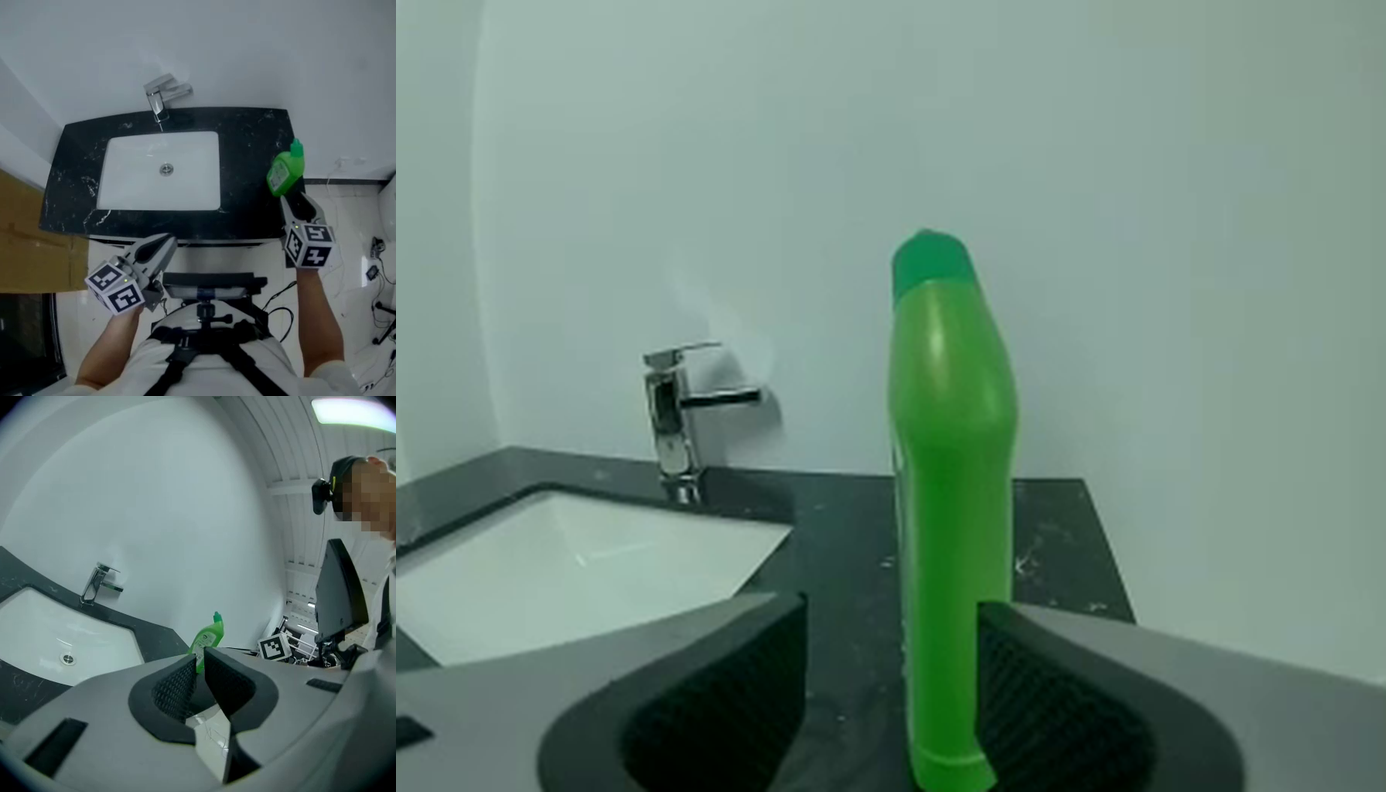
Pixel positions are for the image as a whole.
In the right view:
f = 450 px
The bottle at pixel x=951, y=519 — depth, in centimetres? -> Around 13.3 centimetres.
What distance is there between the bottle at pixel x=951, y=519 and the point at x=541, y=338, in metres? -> About 0.796 metres.
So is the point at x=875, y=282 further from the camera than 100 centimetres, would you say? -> no
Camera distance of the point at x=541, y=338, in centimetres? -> Looks like 64.5 centimetres.
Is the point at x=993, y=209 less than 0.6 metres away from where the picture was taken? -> yes
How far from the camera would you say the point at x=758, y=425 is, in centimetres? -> Depth: 58.0 centimetres.
